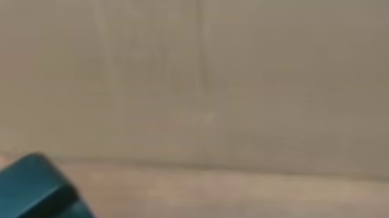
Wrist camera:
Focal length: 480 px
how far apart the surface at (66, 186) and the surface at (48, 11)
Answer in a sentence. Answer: Taking depth into account, the surface at (66, 186) and the surface at (48, 11) are 45.9 cm apart.
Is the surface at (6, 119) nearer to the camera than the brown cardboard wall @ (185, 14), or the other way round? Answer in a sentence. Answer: Comparing how far the brown cardboard wall @ (185, 14) and the surface at (6, 119) are from the camera, the nearer is the brown cardboard wall @ (185, 14).
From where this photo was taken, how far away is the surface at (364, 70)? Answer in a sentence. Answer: The range from the camera to the surface at (364, 70) is 63.3 cm.
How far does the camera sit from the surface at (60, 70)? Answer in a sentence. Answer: The range from the camera to the surface at (60, 70) is 72.3 cm.
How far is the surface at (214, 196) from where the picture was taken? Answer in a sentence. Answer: The range from the camera to the surface at (214, 196) is 75.6 cm.
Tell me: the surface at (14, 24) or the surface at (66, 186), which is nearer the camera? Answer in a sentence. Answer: Measured from the camera, the closer of the surface at (14, 24) and the surface at (66, 186) is the surface at (66, 186).
